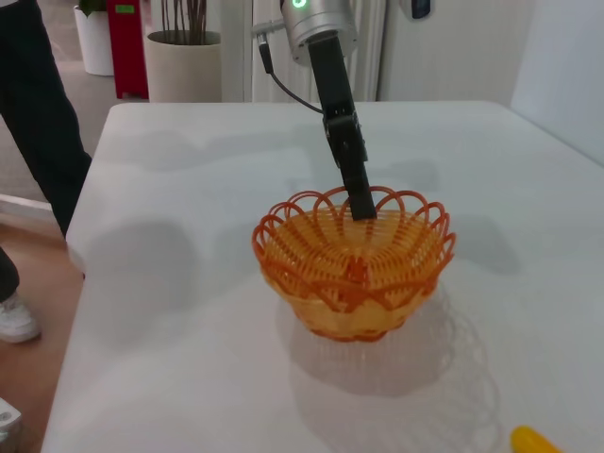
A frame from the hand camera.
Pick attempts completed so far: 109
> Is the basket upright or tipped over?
Upright
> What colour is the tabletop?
The tabletop is white.
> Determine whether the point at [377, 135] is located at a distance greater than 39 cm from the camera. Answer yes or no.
Yes.
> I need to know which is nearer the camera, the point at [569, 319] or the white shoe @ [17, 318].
point at [569, 319]
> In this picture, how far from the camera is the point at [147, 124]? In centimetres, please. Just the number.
75.6
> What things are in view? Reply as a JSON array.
["woven basket", "robot arm", "white table", "plant pots", "white shoe", "dark trouser leg", "yellow object"]
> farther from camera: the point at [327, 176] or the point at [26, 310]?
point at [26, 310]
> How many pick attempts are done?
109 pick attempts
